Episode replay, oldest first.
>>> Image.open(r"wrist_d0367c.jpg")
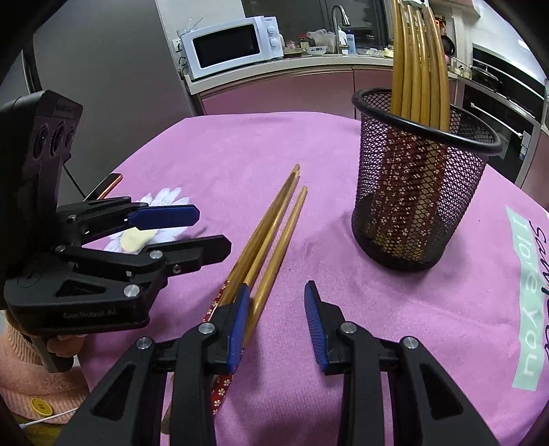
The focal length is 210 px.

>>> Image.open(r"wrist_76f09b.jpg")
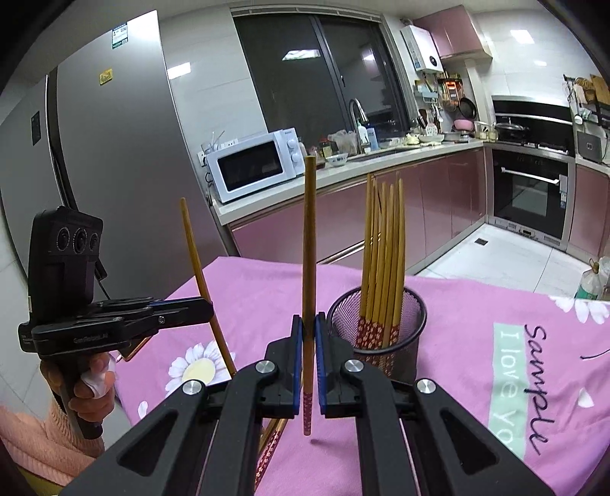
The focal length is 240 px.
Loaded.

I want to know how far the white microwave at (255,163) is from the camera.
97.0 cm

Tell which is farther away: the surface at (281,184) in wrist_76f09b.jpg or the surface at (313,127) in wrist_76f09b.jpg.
the surface at (313,127) in wrist_76f09b.jpg

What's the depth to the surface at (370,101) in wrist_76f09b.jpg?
159.7 cm

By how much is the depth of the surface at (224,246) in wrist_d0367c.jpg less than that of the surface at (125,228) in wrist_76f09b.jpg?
46.8 cm

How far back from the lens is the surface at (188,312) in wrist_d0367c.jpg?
12.7 cm

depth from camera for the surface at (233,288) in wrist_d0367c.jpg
12.8 cm

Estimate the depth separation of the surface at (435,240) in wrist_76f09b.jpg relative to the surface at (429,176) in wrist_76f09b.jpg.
22.5 cm

